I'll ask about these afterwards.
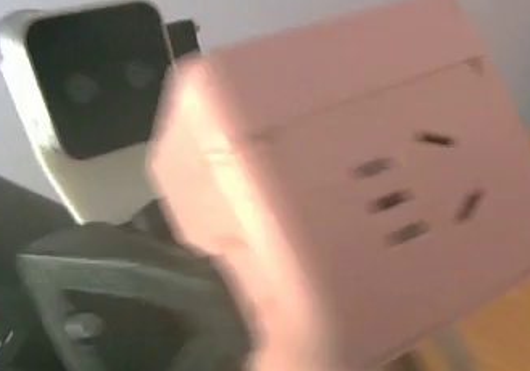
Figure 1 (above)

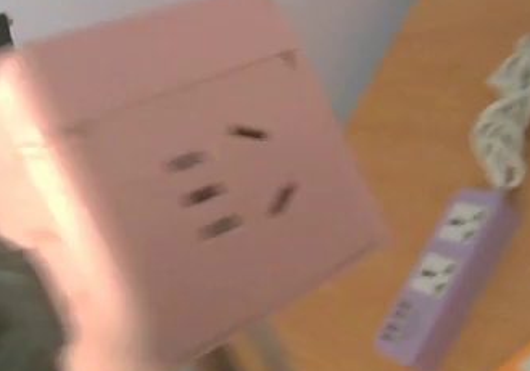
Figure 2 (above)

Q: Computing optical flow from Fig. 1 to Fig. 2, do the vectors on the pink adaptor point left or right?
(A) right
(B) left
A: B
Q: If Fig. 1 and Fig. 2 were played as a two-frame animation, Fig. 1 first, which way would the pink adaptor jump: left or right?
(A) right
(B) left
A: B
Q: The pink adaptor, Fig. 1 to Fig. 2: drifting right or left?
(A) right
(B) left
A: B
